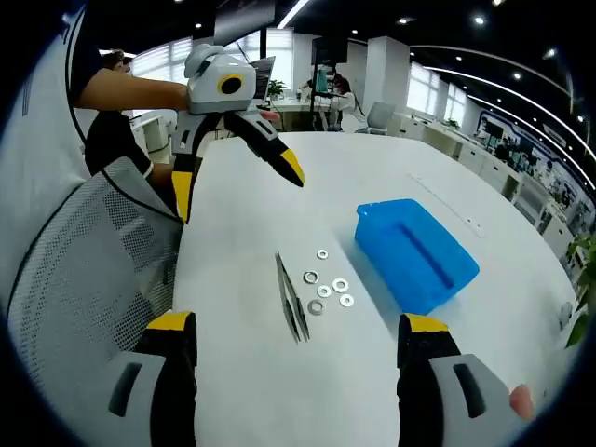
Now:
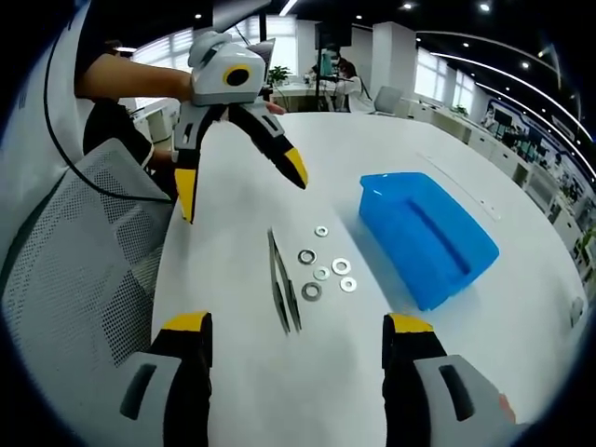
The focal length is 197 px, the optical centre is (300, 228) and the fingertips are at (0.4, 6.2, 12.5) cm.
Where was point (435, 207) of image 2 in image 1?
[423, 230]
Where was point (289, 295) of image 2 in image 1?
[297, 311]
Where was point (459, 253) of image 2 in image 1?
[444, 271]
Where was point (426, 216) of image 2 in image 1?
[415, 238]
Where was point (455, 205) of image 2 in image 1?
[441, 229]
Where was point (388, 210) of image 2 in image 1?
[381, 235]
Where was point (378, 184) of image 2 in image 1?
[372, 212]
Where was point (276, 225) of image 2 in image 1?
[282, 248]
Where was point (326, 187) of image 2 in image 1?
[325, 211]
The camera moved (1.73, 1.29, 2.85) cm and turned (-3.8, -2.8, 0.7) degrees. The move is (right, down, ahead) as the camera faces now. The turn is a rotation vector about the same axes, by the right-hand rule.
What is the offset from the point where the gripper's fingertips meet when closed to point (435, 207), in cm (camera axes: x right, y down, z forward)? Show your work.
Match in image 1: (423, 230)
Lens distortion: too large to triangulate
Estimated depth ≈ 23.1 cm
Right of the camera ≈ 19.2 cm
Down from the camera ≈ -3.0 cm
From the fingertips = (right, down, depth) − fingertips = (19.2, -3.0, 23.1) − (0.4, 6.2, 12.5) = (18.8, -9.2, 10.6) cm
Is that point where the fingertips would close? no
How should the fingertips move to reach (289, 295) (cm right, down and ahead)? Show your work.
Match in image 1: (297, 311)
Lens distortion: small
Corrected for the turn = (297, 311) rotated by (3.8, 2.8, -0.7) degrees = (307, 296)
Disparity in x = 307 − 289 = 18 px
Pixels from centre = 307 − 300 = 7 px
Depth = (focal length × move right − pixels from centre × move ahead) / disparity = (197 × 1.73 − 7 × 2.85) / 18 = (340.81 − 19.95) / 18 = 320.86 / 18 = 17.8 cm
Right of the camera ≈ -1.0 cm
Down from the camera ≈ 6.4 cm
From the fingertips = (right, down, depth) − fingertips = (-1.0, 6.4, 17.8) − (0.4, 6.2, 12.5) = (-1.4, 0.2, 5.3) cm
Is that point where the fingertips would close? no
